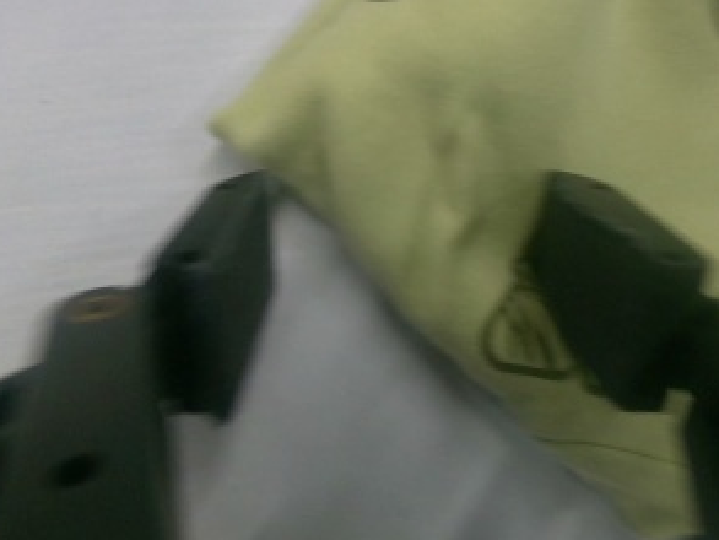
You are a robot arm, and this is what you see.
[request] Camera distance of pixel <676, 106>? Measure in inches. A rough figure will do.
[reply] 4 in
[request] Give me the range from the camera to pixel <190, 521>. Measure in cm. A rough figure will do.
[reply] 9 cm
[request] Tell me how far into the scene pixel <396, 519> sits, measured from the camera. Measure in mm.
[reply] 100 mm
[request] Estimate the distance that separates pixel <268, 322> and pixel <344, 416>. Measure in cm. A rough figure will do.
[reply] 2 cm
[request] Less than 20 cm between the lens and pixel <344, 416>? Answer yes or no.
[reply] Yes
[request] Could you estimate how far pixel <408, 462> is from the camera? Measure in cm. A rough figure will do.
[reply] 10 cm
